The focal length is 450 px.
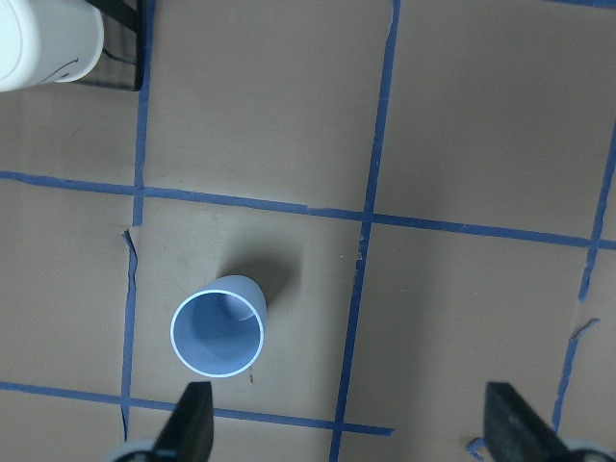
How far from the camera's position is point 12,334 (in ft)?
1.61

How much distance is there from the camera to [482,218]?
1.533ft

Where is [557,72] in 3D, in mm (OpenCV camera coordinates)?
(247, -160, 446)

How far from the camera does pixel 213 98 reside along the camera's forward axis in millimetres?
453

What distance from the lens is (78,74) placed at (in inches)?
14.73

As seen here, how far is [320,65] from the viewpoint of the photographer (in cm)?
44.7

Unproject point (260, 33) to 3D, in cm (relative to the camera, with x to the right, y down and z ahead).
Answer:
(-5.0, -19.8, 44.3)

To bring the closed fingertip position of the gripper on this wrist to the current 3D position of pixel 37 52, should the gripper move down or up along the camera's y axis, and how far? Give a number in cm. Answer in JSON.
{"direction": "up", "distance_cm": 18.0}

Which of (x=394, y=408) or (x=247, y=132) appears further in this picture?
(x=394, y=408)

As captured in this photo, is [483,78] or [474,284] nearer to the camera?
[483,78]

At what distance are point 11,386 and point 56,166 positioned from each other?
255 millimetres

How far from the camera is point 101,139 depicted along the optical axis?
1.507 ft

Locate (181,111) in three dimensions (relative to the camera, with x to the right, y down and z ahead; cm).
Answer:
(-13.1, -12.4, 45.5)

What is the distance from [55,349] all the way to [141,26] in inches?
13.99

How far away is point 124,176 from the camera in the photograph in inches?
18.29

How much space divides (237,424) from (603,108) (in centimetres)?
51.3

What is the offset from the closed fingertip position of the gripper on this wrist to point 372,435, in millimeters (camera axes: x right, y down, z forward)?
(58, 171, 342)

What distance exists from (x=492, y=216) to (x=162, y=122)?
0.35 metres

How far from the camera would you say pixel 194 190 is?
46.6 cm

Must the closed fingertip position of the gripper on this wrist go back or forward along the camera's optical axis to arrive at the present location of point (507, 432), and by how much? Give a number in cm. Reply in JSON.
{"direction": "back", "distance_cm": 3.2}

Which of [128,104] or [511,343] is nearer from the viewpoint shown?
[128,104]

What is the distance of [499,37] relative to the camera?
17.39 inches

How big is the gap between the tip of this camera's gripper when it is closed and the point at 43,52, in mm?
307

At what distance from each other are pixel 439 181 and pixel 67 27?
0.35 meters

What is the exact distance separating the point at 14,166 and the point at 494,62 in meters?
0.50
